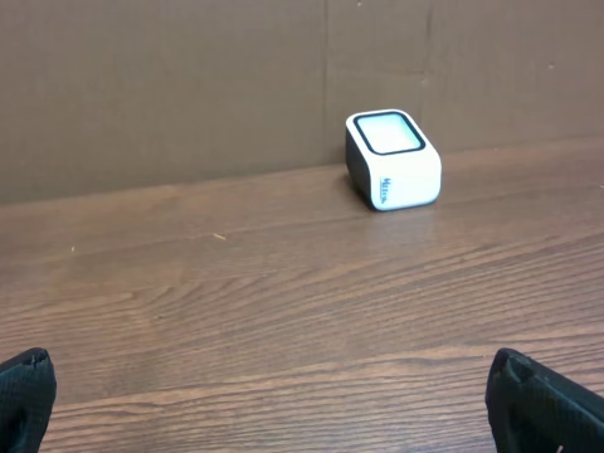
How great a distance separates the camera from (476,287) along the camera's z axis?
0.38 metres

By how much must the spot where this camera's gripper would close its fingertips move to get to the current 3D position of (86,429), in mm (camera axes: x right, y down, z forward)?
(-137, 104, 168)

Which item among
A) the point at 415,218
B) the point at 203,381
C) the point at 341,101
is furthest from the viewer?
the point at 341,101

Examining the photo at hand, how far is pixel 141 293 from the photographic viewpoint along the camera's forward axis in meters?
0.39

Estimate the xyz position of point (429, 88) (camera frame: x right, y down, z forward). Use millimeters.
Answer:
(187, -204, 623)

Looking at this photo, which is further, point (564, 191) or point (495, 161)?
point (495, 161)

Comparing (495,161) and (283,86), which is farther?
(495,161)

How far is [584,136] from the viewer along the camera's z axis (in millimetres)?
708

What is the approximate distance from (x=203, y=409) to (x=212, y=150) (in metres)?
0.42

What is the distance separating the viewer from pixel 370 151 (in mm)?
502

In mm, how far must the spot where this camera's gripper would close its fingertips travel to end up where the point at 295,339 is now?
244

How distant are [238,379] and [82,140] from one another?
459 millimetres

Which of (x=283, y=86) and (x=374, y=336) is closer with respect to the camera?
(x=374, y=336)

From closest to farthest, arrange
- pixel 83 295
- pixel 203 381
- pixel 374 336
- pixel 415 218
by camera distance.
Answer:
pixel 203 381, pixel 374 336, pixel 83 295, pixel 415 218

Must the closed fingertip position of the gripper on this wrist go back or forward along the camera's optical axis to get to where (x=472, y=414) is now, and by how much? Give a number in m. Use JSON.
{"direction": "forward", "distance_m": 0.178}

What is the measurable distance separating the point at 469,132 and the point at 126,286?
557mm

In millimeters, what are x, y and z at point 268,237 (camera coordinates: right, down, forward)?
(-39, 12, 468)

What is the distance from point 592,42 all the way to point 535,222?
1.143 feet

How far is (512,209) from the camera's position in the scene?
1.657 feet

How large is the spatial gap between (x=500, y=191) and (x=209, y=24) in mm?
436

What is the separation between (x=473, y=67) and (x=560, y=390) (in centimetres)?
63.8

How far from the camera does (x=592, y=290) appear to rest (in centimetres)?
37.6

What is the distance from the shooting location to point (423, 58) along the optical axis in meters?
0.60

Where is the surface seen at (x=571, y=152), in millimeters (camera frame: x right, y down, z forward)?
(402, -110, 647)

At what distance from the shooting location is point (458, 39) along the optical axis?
0.60 metres

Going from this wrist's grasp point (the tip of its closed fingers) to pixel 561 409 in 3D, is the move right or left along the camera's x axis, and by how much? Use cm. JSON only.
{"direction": "right", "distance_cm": 5.2}

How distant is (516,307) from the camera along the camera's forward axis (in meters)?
0.36
